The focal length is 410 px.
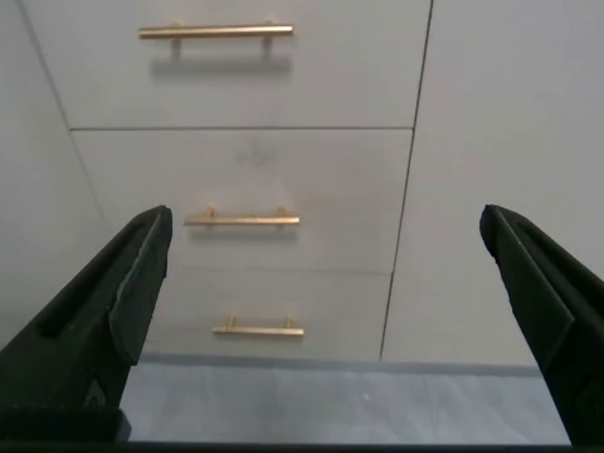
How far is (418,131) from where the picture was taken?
466 mm

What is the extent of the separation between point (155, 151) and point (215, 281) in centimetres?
23.1

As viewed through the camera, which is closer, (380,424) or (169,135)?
(169,135)

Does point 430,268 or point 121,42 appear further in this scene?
point 430,268

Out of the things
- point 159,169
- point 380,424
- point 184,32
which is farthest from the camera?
point 380,424

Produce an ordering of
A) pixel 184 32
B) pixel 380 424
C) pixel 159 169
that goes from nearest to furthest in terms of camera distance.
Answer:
1. pixel 184 32
2. pixel 159 169
3. pixel 380 424

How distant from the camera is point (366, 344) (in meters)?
0.721

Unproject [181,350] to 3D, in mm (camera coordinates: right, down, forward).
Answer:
(-228, 235, 771)

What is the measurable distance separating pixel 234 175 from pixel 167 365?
538 mm

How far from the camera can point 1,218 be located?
0.589m

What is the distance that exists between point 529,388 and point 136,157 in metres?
0.782

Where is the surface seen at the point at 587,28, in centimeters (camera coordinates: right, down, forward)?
(27.3, -19.1, 39.0)

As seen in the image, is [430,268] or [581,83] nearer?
[581,83]

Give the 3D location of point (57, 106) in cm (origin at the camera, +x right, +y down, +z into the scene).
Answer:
(-28.3, -13.9, 46.6)

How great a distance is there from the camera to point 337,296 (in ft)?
2.110

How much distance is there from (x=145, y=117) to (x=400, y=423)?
2.151 ft

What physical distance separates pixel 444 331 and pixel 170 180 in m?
0.503

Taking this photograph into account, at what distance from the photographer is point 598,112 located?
0.443 metres

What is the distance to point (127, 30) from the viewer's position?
409 millimetres

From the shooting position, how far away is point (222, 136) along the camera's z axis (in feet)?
1.573

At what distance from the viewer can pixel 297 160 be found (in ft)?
1.623

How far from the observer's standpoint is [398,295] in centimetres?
63.9

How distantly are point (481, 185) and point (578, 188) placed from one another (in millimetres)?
119
